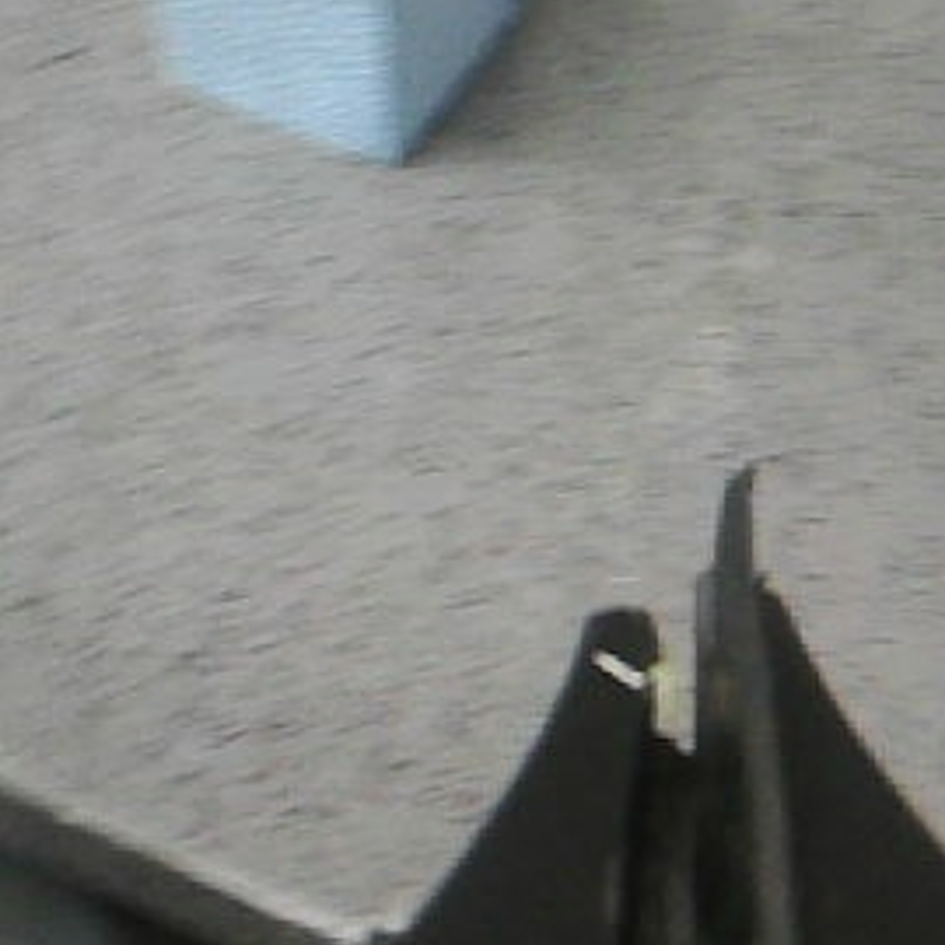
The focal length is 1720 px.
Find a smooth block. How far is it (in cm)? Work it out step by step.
Pixel: (355, 54)
Opposite edges: (159, 9), (498, 36)
Span in the image = √((498 - 159)² + (36 - 9)²) = 340 px
Actual span ≈ 7.7 cm
Depth = focal length × actual span / span in the image = 1720 × 7.7 / 340 = 39.0 cm
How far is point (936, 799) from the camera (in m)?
0.31
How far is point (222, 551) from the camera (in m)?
0.33
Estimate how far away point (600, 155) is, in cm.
40.0
